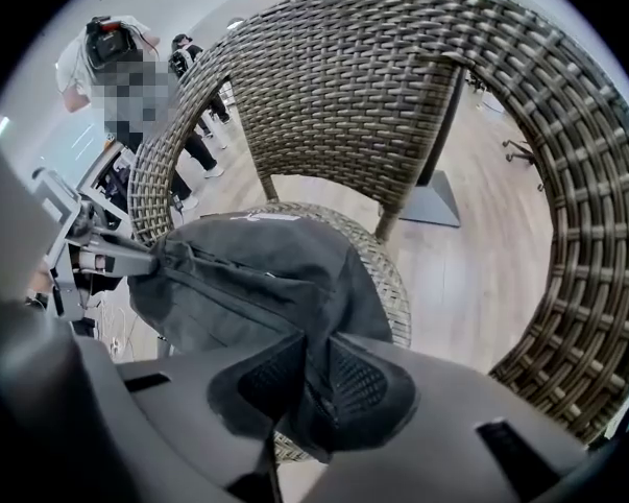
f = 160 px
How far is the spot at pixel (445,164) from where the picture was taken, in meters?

0.765 meters.

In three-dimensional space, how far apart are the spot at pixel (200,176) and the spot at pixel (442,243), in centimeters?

187.8 centimeters.

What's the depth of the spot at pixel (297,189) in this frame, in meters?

0.857 meters.

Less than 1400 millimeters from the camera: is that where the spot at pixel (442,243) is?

Yes.

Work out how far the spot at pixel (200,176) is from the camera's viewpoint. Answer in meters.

1.217 meters.

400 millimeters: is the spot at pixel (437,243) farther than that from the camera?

Yes.

